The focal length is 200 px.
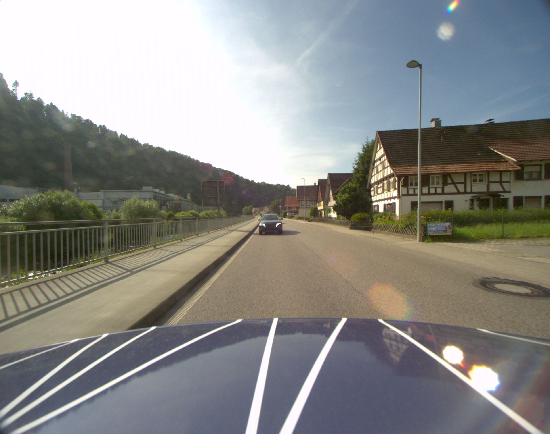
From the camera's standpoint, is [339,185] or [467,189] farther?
[339,185]

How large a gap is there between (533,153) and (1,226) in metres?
57.0

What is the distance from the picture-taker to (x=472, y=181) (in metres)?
17.1

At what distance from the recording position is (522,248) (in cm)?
766

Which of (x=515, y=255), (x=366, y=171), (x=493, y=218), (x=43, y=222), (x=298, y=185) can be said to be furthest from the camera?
(x=298, y=185)

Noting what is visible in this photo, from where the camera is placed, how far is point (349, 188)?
71.7ft

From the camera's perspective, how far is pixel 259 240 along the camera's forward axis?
13460mm

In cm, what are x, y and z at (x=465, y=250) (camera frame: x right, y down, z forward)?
(735, 129, 780)

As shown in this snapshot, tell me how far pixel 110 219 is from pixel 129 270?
5487 centimetres

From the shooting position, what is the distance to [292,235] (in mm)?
16083

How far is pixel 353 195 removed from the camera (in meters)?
21.0

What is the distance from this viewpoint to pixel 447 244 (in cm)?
892

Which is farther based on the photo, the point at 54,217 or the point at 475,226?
the point at 54,217

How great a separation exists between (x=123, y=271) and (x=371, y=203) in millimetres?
22155

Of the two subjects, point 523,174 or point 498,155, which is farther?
point 498,155

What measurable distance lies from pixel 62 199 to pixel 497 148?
5894 cm

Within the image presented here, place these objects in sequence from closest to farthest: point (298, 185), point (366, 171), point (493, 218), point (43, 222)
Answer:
1. point (493, 218)
2. point (366, 171)
3. point (43, 222)
4. point (298, 185)

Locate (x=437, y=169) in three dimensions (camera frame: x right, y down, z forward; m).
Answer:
(14.14, -4.18, 17.63)

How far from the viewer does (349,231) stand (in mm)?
17814

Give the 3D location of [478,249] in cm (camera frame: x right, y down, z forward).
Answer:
(799, 126, 791)

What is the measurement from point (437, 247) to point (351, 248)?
3.39m

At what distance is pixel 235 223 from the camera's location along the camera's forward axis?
27.3 metres

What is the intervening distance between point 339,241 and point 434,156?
1499 cm
